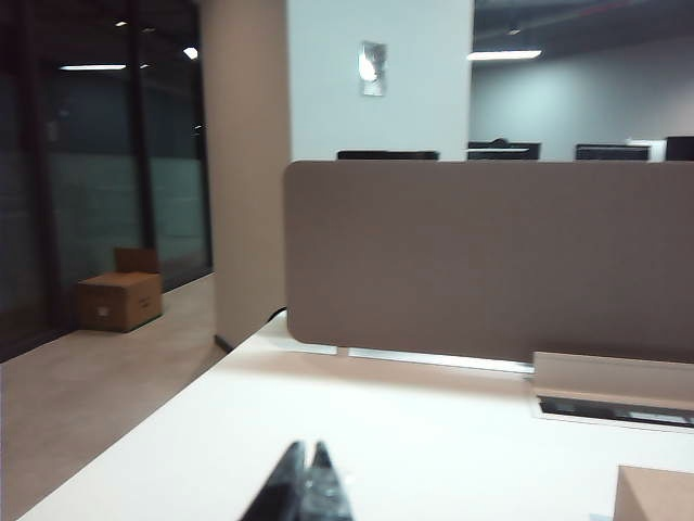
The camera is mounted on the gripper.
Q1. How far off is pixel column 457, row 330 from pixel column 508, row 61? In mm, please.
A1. Close to 5093 mm.

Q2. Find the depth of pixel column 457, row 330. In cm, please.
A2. Looks like 80.9 cm.

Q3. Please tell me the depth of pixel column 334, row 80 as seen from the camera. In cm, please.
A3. Around 201.9 cm.

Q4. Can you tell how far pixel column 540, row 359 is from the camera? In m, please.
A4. Somewhere near 0.759 m.

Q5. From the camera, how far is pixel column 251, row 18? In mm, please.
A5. It's about 2134 mm away.

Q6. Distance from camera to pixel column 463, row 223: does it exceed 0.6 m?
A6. Yep.

